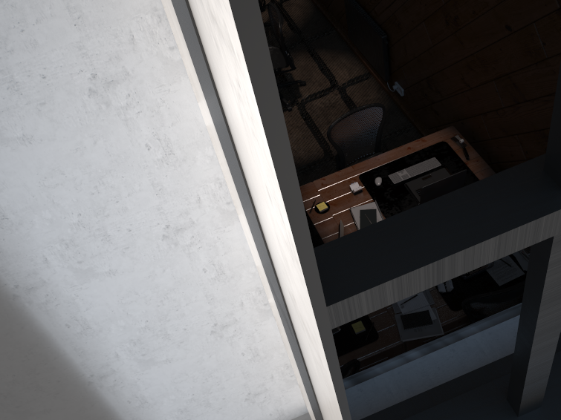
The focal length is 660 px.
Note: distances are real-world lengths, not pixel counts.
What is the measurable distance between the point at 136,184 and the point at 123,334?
420 mm

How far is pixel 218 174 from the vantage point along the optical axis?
3.86 feet

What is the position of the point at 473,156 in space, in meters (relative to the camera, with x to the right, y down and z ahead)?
(1.64, -0.45, 5.65)

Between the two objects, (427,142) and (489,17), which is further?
(427,142)

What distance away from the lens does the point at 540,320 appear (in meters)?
1.24

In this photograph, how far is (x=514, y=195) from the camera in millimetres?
970

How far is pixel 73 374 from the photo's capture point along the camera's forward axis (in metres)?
1.43

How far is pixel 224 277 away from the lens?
138 centimetres

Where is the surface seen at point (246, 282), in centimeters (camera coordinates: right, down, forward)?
(-7, 16, 142)

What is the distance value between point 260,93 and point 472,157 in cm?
533

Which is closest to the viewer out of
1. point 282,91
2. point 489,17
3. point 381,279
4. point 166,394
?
point 381,279

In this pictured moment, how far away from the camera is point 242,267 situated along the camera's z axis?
4.54 feet

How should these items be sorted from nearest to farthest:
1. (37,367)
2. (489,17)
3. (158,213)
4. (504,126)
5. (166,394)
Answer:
1. (158,213)
2. (37,367)
3. (166,394)
4. (489,17)
5. (504,126)

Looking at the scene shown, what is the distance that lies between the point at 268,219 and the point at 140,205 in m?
0.64

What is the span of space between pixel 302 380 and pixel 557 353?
2.43 feet

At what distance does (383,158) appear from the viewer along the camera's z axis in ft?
19.1

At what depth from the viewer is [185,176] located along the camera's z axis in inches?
45.4

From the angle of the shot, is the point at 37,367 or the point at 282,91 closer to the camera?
the point at 37,367

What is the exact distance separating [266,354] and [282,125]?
112 cm

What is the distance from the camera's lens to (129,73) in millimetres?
973

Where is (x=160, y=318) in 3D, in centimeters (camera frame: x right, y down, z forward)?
(-26, 23, 140)

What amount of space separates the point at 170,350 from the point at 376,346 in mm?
3366

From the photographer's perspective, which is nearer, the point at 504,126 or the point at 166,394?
the point at 166,394
